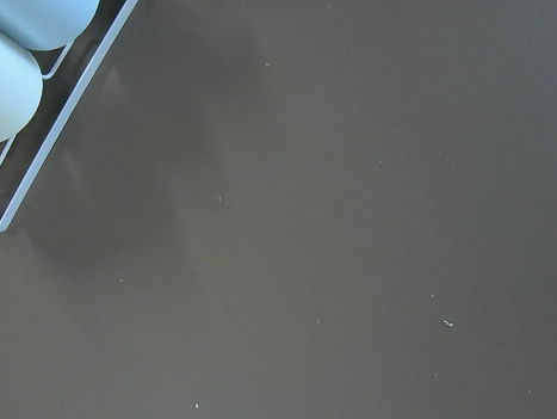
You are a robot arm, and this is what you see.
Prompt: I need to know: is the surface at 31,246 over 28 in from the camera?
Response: nope

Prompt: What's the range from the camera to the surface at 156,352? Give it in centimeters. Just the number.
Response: 44.3

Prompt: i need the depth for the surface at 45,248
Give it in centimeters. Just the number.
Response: 44.8

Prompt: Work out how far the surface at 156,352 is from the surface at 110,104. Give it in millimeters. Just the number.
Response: 203

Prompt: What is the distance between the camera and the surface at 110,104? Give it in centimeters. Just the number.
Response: 44.3

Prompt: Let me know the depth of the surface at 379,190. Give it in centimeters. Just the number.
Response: 43.0

